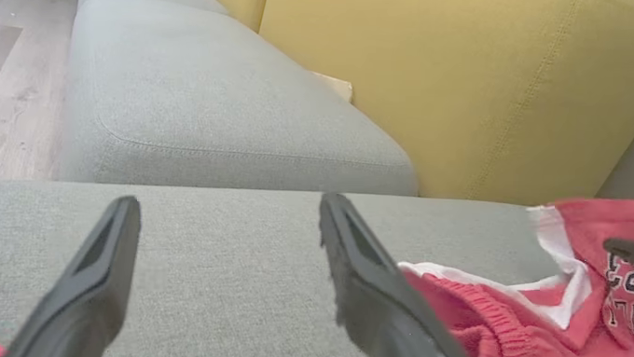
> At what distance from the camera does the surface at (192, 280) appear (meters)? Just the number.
0.302
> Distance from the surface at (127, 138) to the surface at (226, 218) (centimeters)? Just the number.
26.3
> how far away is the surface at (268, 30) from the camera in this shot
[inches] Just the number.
61.2
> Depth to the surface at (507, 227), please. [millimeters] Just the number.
578
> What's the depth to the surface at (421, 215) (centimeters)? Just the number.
53.5
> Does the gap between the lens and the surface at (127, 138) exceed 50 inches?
No
